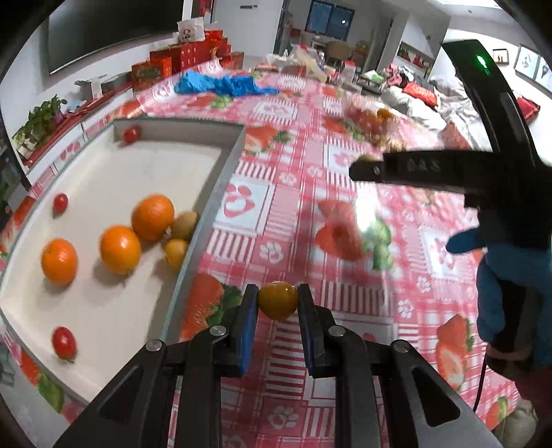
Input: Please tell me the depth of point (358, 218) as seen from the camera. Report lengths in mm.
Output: 212
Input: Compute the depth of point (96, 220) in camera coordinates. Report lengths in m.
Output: 0.15
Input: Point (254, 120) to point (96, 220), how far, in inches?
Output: 10
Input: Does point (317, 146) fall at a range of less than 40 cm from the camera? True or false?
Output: true
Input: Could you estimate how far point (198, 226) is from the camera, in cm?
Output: 13
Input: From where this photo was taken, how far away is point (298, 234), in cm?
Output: 19
